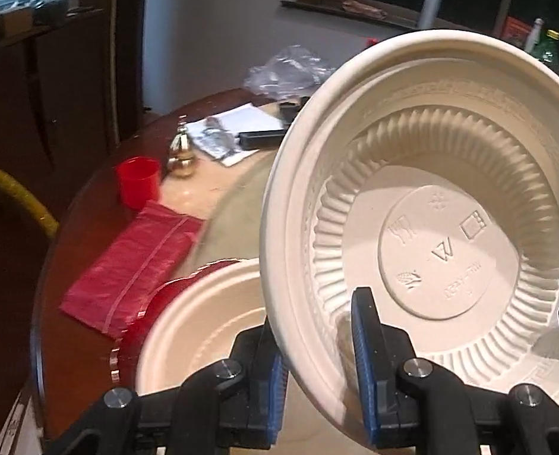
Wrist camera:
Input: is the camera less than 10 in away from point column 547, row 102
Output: yes
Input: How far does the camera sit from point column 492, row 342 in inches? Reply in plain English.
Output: Estimated at 5.0 in.
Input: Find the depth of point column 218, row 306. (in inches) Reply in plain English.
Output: 8.3 in from the camera.
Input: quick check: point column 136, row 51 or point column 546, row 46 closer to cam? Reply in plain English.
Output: Point column 546, row 46 is nearer the lens.
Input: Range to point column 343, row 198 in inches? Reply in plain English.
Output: Close to 5.0 in.
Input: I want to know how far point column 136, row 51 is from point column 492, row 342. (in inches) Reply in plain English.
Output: 67.3 in
